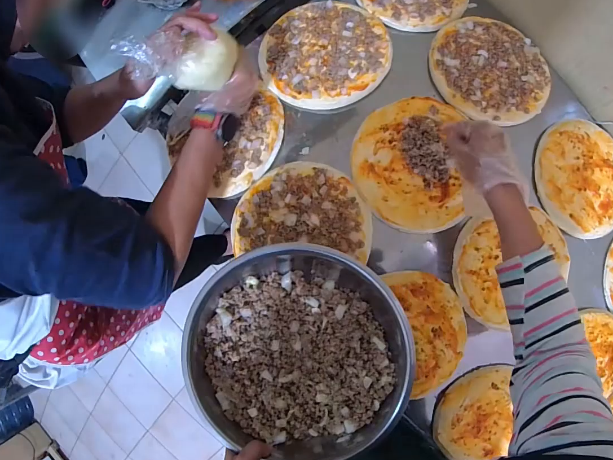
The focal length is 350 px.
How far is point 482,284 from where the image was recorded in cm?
45.5

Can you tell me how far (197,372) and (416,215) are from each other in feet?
1.171

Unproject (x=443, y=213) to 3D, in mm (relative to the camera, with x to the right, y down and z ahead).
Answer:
(192, -26, 463)

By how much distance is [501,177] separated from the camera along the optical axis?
0.322 metres

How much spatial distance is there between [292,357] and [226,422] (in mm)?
121

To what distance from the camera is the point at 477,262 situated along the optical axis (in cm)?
45.8

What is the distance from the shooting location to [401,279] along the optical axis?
0.465 meters

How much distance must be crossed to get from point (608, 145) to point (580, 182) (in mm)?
98

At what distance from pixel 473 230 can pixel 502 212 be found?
5.72 inches

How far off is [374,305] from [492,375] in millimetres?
239

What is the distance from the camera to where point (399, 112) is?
47.3 cm

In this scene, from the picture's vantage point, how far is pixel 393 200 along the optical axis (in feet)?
1.560

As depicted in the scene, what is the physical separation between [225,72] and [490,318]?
49.7 centimetres

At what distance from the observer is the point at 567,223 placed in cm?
43.3

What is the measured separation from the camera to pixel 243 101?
1.411 feet

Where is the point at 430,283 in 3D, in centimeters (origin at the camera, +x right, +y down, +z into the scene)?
(17.5, 7.6, 46.3)

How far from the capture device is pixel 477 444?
0.436m

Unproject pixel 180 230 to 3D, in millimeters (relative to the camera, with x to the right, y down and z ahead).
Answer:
(-150, -2, 392)
